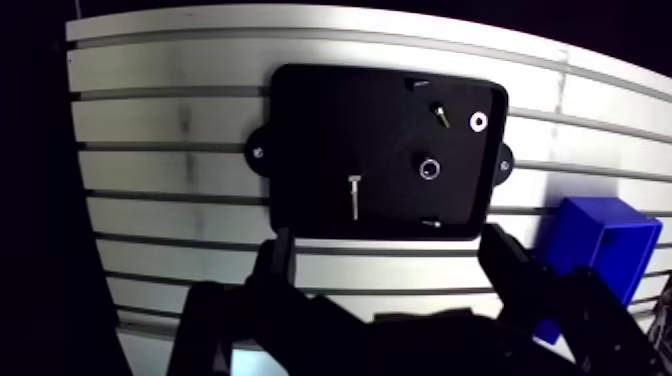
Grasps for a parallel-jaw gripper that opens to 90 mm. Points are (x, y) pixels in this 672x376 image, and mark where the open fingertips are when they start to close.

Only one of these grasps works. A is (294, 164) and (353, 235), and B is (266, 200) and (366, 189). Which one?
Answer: B

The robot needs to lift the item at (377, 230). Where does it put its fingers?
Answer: [[370, 251], [374, 179]]

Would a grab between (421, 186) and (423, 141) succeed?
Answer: Yes

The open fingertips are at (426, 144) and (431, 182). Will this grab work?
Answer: Yes

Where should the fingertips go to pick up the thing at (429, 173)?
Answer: [[408, 178], [444, 149]]

